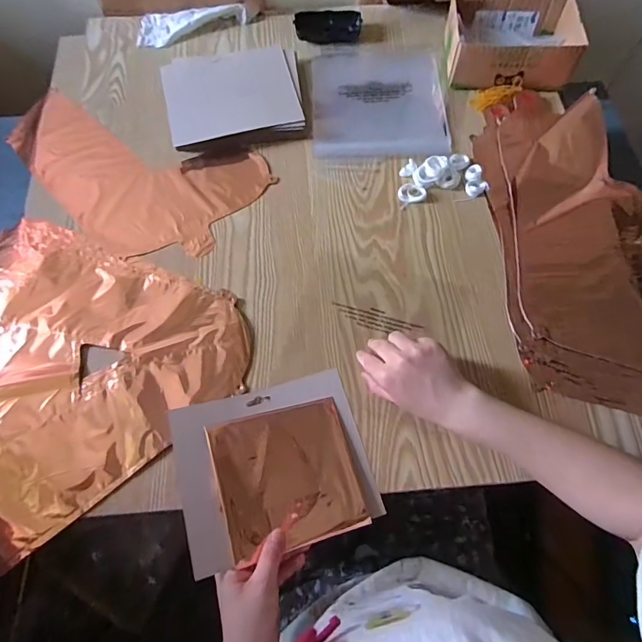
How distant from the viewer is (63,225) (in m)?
0.58

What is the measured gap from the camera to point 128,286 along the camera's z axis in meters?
0.54

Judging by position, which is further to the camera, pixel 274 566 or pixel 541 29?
pixel 541 29

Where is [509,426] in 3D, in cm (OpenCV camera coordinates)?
(18.2, 10.1, 40.8)

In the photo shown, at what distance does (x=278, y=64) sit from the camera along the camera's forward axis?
66.5 cm

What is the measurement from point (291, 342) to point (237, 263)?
0.437 ft

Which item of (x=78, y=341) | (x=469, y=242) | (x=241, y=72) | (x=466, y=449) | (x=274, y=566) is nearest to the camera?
(x=274, y=566)

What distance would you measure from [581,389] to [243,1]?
31.56 inches

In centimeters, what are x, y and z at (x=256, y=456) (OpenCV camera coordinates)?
(-6.8, 14.2, 44.6)

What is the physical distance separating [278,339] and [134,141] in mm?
394

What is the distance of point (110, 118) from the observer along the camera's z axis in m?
0.67

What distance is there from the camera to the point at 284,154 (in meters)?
0.62

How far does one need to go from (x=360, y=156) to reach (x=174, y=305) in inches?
13.42

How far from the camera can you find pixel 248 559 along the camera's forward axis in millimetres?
397

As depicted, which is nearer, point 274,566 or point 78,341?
point 274,566

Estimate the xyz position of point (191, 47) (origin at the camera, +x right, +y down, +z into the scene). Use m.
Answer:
(-0.219, -0.463, 0.717)

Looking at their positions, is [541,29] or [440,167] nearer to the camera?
[440,167]

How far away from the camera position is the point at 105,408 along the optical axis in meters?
0.48

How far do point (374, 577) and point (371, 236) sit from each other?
1.304 ft

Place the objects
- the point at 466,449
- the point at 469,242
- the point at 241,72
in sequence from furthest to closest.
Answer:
the point at 241,72 > the point at 469,242 > the point at 466,449

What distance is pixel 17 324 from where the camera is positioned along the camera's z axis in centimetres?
52.6

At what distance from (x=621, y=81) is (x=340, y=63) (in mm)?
906

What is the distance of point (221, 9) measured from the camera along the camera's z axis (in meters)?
0.74
